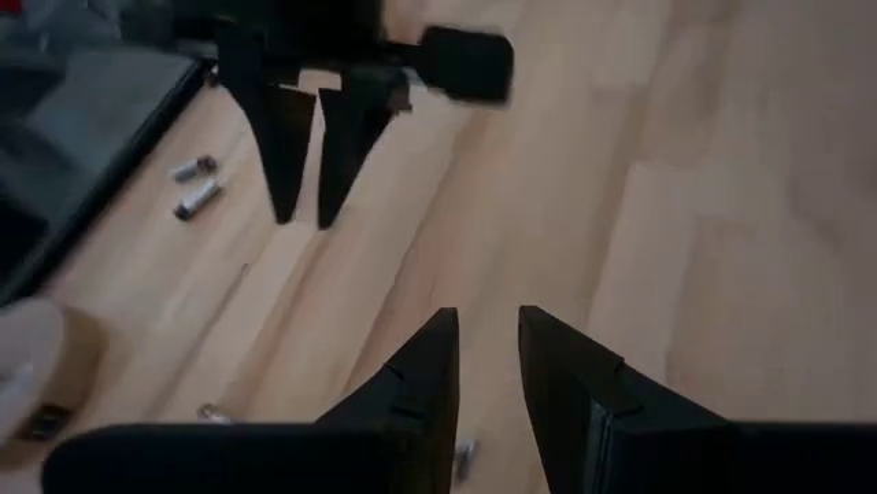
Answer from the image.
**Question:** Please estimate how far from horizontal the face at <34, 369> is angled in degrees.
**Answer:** 2

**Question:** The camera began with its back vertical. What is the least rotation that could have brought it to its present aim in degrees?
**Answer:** 55

